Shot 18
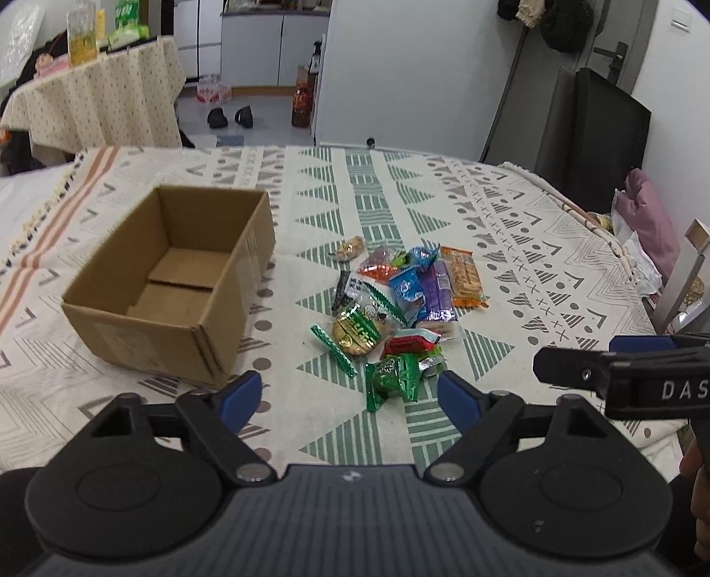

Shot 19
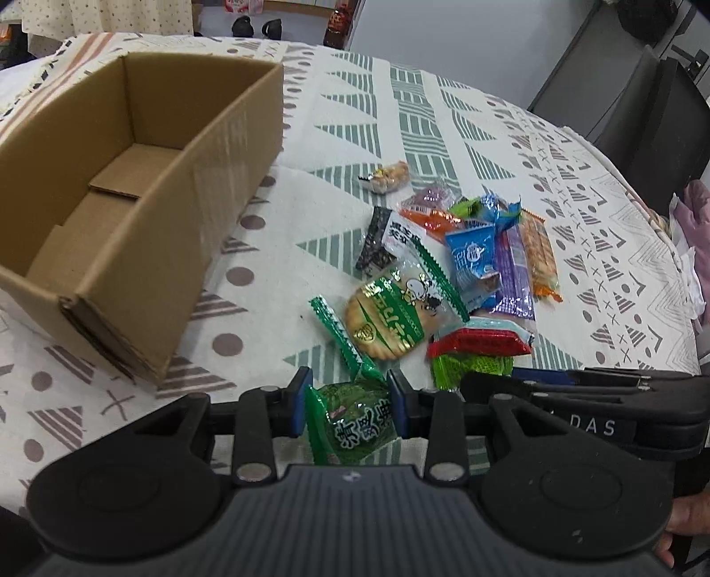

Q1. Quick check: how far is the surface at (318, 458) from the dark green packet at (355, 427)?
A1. 2.2 cm

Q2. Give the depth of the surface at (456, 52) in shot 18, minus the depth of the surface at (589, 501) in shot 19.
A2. 118.1 cm

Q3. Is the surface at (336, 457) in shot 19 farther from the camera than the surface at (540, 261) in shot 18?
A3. no

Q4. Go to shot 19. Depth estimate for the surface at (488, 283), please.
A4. 20.6 cm

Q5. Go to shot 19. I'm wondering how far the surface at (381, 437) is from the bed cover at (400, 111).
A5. 38.7 cm

